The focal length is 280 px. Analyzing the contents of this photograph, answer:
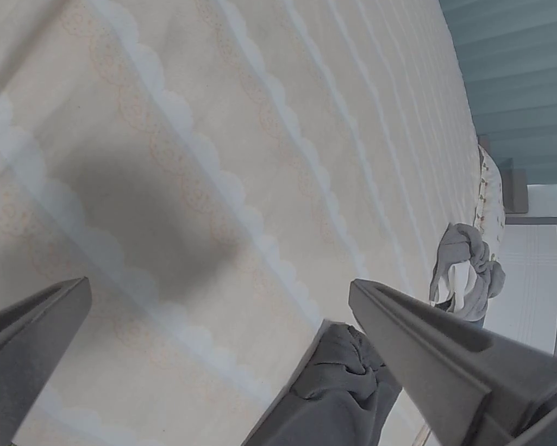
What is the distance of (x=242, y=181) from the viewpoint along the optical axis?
17.8 cm

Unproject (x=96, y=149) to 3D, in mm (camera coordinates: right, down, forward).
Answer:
(-83, -31, 110)

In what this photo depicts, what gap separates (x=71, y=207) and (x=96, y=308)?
0.05 metres

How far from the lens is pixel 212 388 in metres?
0.18

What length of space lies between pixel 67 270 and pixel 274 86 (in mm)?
176

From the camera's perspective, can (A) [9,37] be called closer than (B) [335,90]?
Yes

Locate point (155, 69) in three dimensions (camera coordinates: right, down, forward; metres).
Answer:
(-0.064, -0.080, 0.123)

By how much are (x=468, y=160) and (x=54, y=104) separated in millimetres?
1176

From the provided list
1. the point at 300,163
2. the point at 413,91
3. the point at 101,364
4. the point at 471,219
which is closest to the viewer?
the point at 101,364

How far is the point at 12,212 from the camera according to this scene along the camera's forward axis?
0.09 meters

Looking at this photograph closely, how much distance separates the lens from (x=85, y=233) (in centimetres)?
11.2

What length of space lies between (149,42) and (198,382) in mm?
209

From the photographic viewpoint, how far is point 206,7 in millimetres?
139

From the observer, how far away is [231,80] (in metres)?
0.16

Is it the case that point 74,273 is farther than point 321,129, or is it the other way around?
point 321,129

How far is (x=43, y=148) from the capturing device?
0.299 feet

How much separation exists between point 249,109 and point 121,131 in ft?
0.29

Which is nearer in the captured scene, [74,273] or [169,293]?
[74,273]

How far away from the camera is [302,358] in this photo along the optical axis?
0.26 m

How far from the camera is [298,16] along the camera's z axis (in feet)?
0.67

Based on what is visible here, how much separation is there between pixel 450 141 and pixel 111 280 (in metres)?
0.82

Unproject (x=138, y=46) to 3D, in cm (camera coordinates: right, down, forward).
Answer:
(-7.1, -8.9, 11.3)

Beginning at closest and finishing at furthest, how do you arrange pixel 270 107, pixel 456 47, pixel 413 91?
pixel 270 107 < pixel 413 91 < pixel 456 47
